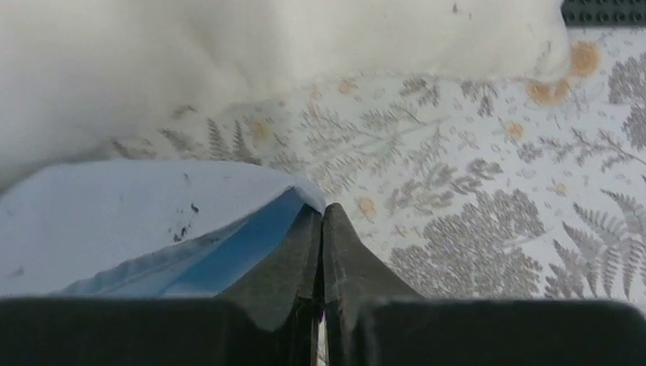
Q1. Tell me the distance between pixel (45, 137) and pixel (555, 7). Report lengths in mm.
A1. Around 326 mm.

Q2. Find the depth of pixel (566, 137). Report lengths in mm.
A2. It's 426 mm away.

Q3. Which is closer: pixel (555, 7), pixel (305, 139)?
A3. Pretty sure it's pixel (555, 7).

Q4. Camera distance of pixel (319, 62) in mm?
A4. It's 290 mm away.

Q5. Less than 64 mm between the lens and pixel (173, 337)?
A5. yes

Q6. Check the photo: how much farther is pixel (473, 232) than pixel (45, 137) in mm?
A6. 138 mm more distance.

